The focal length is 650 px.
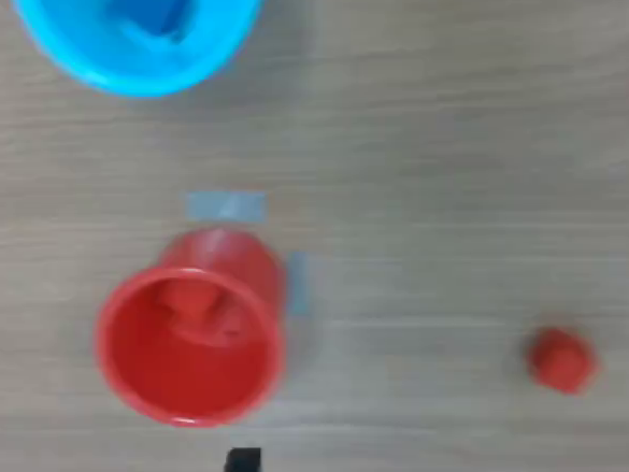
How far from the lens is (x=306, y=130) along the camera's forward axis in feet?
1.152

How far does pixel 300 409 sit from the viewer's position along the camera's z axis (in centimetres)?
43.0

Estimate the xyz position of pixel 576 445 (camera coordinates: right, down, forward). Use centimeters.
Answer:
(16.8, 13.5, 42.6)

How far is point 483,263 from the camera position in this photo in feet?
1.237

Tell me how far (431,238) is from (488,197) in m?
0.039

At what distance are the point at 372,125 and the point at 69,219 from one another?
183 mm

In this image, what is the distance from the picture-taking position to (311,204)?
0.369 metres

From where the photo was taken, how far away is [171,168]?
36.5 centimetres

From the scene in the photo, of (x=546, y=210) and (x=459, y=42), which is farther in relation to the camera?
(x=546, y=210)

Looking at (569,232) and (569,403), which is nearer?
(569,232)

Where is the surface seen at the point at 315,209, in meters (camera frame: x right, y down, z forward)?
(0.001, -0.015, 0.370)

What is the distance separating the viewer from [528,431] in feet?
1.392

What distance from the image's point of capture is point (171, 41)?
1.073 ft

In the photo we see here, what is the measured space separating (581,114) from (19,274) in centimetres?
33.1

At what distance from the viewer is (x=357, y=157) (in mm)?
355

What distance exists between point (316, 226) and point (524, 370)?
158mm

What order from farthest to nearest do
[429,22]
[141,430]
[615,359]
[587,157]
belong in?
[141,430] → [615,359] → [587,157] → [429,22]

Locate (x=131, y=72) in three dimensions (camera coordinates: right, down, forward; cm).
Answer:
(-7.8, -7.0, 28.1)

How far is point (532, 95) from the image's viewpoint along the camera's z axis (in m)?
0.335

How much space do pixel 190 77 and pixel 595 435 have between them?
0.335 m

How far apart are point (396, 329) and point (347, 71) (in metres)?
0.158

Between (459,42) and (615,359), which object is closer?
(459,42)

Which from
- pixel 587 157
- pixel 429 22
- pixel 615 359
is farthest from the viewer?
pixel 615 359
